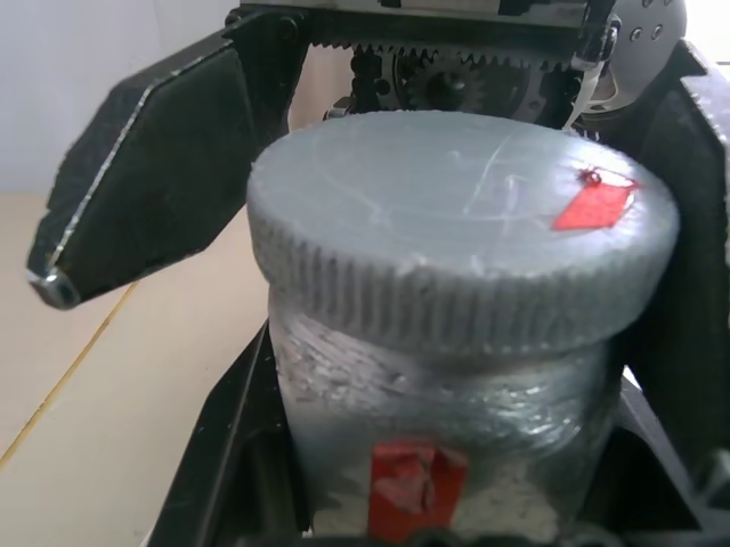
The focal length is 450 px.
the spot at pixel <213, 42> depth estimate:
2.9 inches
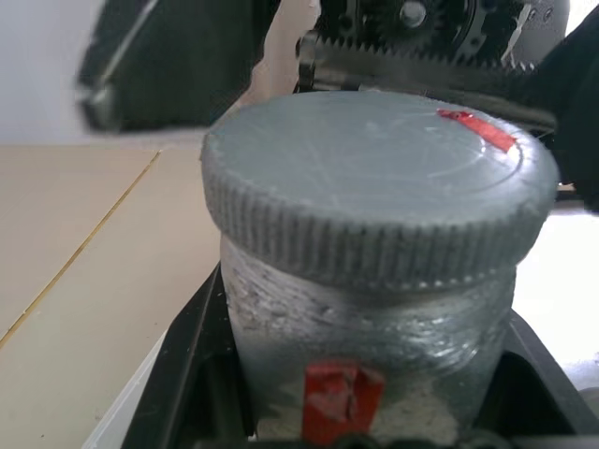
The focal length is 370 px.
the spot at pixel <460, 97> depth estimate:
3.3 inches
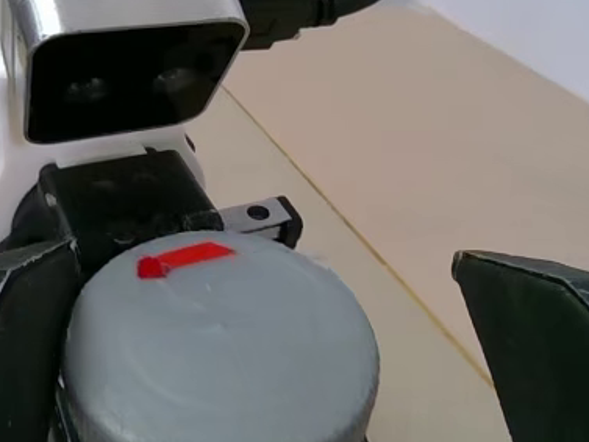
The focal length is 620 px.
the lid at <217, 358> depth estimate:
3.3 inches
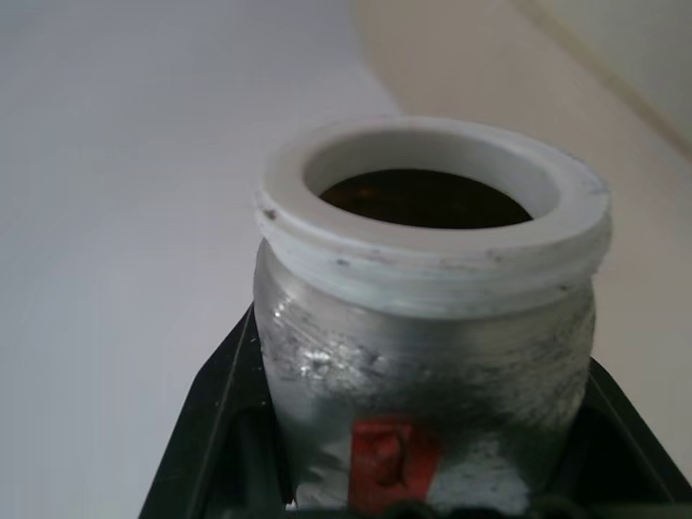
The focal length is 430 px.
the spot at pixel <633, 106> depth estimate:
7.8 inches
